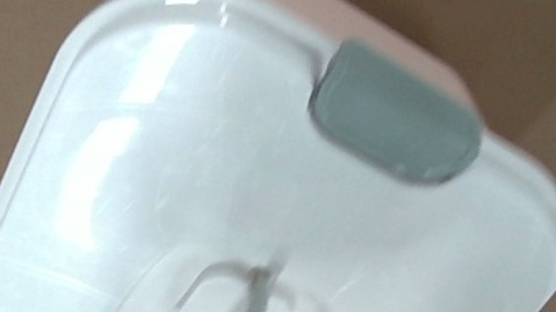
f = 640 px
Seen from the camera, the box seen at 244,219 lies at a depth of 27.2 cm.
In reality, the grey latch seen at 394,113 is 3.8 cm wide.
The real-world distance between the box seen at 244,219 and the grey latch seen at 394,113 is approximately 8.1 cm.
The longest visible dimension of the grey latch seen at 394,113 is 6.5 cm.
The camera depth at the grey latch seen at 394,113 is 23.5 cm.
